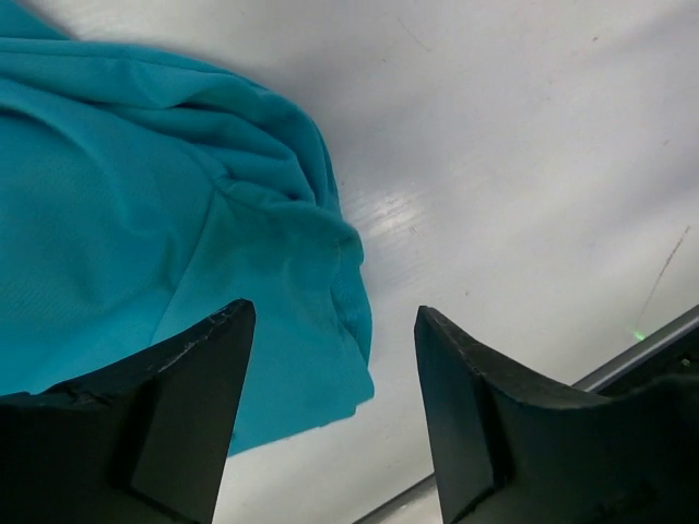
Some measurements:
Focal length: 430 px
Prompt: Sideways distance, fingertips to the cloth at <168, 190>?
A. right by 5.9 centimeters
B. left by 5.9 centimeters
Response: B. left by 5.9 centimeters

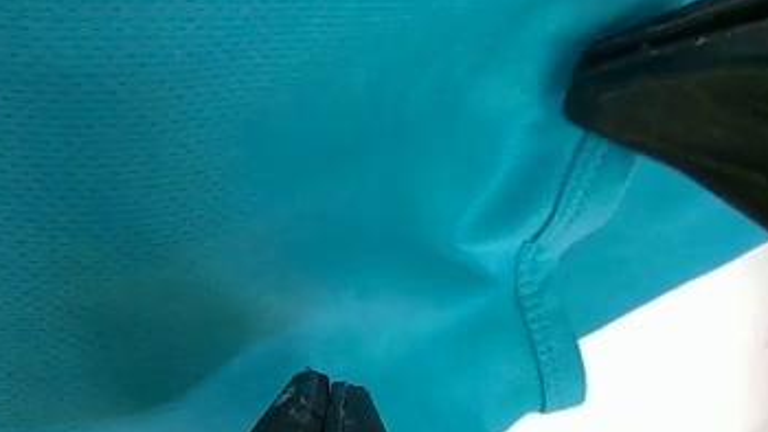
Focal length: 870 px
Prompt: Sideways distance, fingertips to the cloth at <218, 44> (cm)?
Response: left by 1.5 centimeters

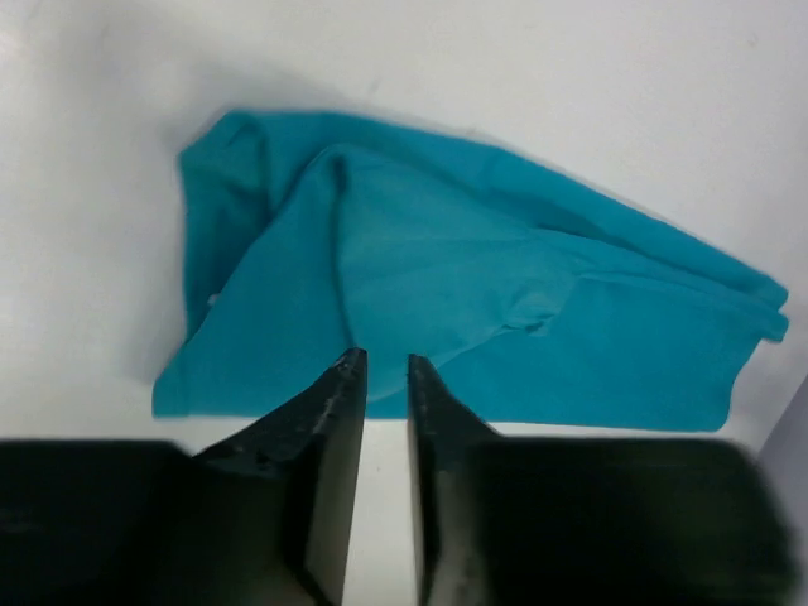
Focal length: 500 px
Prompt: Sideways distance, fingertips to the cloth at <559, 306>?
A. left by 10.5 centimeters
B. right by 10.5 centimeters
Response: B. right by 10.5 centimeters

